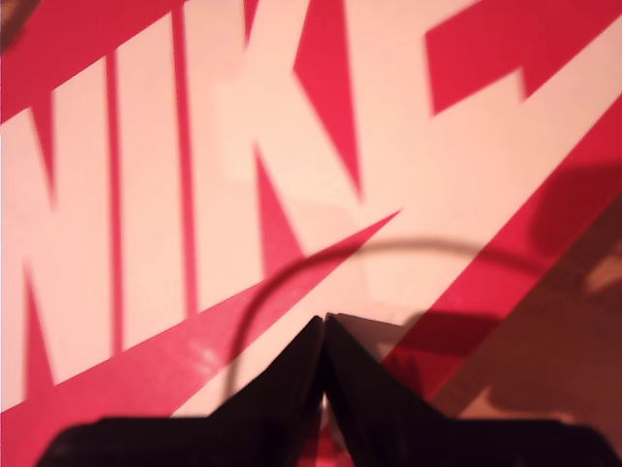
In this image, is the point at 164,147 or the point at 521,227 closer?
the point at 521,227

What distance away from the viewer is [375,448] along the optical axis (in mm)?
67

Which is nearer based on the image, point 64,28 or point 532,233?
point 532,233

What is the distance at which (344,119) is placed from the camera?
0.146 metres

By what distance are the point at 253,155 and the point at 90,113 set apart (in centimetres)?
7.7

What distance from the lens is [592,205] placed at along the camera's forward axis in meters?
0.122

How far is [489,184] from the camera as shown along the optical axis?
0.130 m

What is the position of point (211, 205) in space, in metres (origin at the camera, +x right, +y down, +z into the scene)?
(-0.038, -0.010, 0.159)

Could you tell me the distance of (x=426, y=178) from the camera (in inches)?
5.35

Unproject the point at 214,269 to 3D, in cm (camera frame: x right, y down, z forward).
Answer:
(-3.6, 1.3, 15.7)

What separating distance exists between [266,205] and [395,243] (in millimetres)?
46

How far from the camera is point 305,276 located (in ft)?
0.477

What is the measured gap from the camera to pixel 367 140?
143 millimetres

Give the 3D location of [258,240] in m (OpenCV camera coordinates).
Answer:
(-0.020, 0.003, 0.152)

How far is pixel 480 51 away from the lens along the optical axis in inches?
5.28

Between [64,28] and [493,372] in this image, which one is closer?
[493,372]

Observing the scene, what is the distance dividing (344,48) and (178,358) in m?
0.122

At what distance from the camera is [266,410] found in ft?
0.263

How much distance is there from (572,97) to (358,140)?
6.2 centimetres

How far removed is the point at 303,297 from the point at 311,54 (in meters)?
0.082

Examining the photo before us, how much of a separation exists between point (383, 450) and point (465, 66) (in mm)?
115
